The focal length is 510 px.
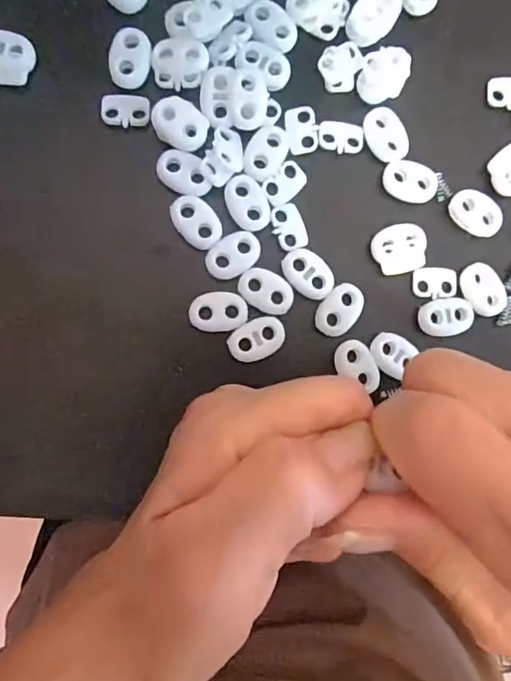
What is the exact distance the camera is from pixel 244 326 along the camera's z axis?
199mm

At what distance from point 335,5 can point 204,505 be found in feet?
0.650

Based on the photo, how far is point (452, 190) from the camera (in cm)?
21.0

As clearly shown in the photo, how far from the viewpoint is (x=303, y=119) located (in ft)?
0.674

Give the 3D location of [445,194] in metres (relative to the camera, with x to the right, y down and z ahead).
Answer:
(0.079, -0.060, 0.211)

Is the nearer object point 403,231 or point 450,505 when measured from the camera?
point 450,505

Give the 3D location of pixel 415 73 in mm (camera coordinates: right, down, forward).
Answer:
(66, -111, 211)

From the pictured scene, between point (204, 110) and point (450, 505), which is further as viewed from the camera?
point (204, 110)

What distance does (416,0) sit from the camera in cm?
20.9

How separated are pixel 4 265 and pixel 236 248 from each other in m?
0.098

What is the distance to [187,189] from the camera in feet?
0.648

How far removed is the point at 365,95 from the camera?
208mm

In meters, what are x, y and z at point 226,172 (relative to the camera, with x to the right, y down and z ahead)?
(-0.011, -0.065, 0.198)

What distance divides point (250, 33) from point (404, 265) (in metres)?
0.111

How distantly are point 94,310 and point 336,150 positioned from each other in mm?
131

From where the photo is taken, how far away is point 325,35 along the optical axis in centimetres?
20.8

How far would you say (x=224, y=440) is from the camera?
129 mm

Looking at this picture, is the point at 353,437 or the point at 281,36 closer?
the point at 353,437

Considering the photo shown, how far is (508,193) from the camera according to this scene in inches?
8.36

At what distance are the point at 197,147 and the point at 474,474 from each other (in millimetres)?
151

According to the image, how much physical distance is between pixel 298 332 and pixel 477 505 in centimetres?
10.2
